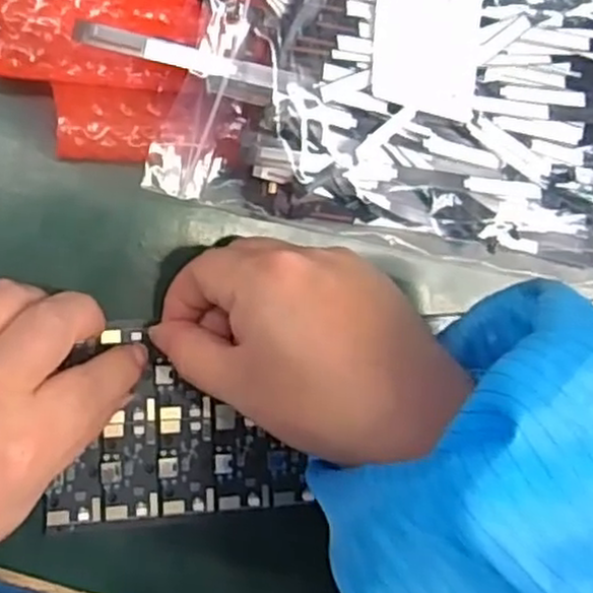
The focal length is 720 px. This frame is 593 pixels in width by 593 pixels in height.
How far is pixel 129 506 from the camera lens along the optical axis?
28.7 centimetres

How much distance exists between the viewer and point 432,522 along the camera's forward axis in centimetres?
21.1

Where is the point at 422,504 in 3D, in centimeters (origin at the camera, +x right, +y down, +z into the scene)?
(3.0, 5.3, 21.1)

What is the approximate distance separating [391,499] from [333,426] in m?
0.027

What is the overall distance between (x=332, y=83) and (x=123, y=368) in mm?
133

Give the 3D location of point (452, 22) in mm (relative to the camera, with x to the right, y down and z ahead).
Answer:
(63, -115, 306)

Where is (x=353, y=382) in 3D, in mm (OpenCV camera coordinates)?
(15, 24, 233)

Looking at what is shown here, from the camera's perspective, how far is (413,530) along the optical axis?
21.5cm

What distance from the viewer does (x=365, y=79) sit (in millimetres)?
284

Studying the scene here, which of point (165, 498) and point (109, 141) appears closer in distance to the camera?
point (109, 141)

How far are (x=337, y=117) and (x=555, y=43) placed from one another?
119 millimetres

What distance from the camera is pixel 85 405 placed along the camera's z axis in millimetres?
245

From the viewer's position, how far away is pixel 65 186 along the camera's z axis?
0.272m

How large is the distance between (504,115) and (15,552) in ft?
0.868

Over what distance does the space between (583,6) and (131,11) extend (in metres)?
0.200

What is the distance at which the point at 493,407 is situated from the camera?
20.3cm

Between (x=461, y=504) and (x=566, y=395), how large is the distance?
3.8 cm

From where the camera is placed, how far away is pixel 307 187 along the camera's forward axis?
10.72 inches

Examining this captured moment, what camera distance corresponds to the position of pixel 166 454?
29.0cm
